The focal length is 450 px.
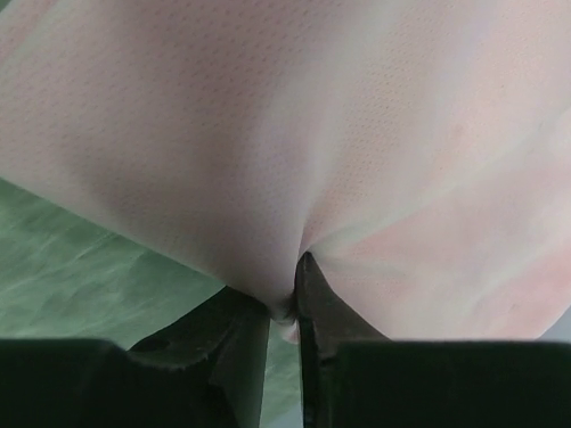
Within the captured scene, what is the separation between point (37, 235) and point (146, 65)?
48 millimetres

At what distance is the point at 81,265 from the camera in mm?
115

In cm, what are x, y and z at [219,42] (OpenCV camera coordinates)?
(-1.3, -3.3, 8.7)

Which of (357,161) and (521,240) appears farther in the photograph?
(521,240)

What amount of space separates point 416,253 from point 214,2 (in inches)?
4.55

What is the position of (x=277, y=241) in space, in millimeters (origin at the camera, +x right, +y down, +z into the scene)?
(-2, 7, 117)

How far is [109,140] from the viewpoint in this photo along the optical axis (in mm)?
93

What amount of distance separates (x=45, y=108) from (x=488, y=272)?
180mm

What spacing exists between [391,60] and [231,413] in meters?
0.085

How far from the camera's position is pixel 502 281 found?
0.675 ft

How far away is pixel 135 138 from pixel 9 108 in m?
0.023

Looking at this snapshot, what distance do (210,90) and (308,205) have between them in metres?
0.042

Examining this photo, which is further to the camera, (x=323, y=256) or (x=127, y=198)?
(x=323, y=256)

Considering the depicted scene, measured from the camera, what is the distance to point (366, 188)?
5.00 inches

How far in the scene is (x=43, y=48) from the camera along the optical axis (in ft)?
0.256

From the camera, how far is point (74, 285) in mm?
118

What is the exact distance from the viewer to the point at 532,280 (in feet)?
0.713

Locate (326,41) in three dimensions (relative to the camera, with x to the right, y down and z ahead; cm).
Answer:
(0.9, -3.7, 9.4)

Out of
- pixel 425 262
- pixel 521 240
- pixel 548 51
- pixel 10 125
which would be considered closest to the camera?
pixel 10 125

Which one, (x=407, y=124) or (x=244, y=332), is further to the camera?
(x=407, y=124)

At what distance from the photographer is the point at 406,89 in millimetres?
115

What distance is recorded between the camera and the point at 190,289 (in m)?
0.142

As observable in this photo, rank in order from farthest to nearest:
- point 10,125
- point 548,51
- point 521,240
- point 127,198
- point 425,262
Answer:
point 521,240, point 425,262, point 548,51, point 127,198, point 10,125
